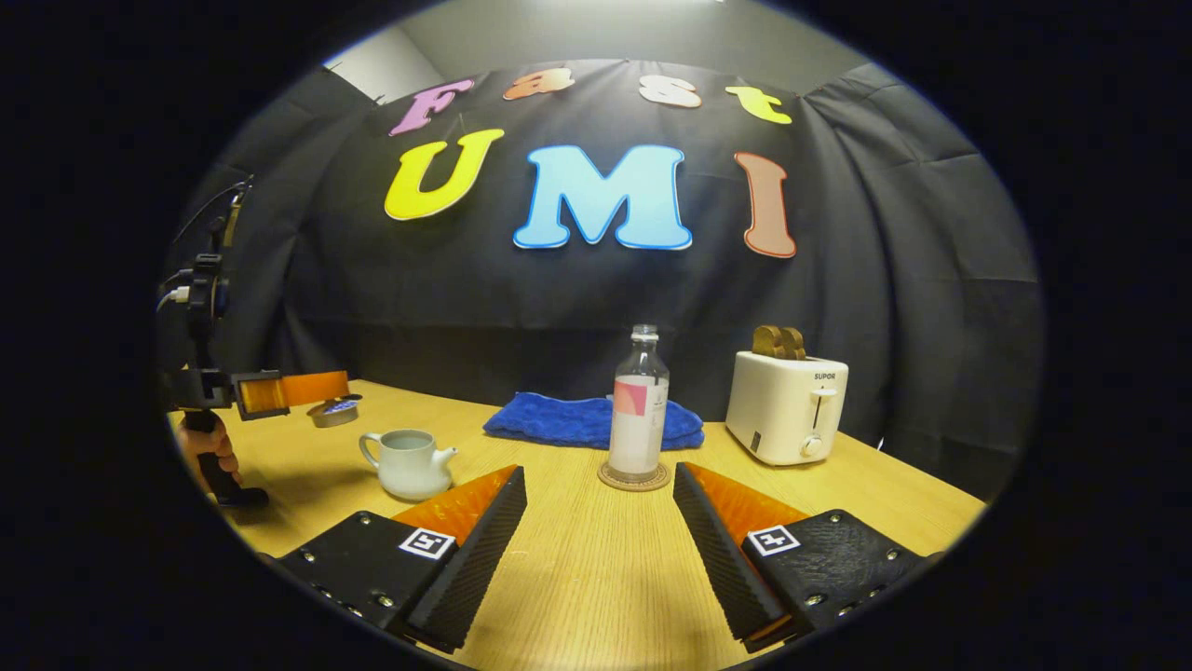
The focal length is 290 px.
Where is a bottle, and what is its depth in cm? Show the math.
Position in the image: (643, 376)
Endpoints: (613, 400), (666, 405)
Span in pixels = sqrt((666 - 613)**2 + (405 - 400)**2) = 53 px
Real span ~ 5.6 cm
Depth = focal length * real span / span in pixels = 290 * 5.6 / 53 = 30.6 cm
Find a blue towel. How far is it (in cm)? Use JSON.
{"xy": [548, 420], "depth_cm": 45.9}
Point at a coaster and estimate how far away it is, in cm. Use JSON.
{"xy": [659, 478], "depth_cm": 31.9}
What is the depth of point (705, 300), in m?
0.554
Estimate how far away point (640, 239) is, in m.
0.549
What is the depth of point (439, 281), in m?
0.555
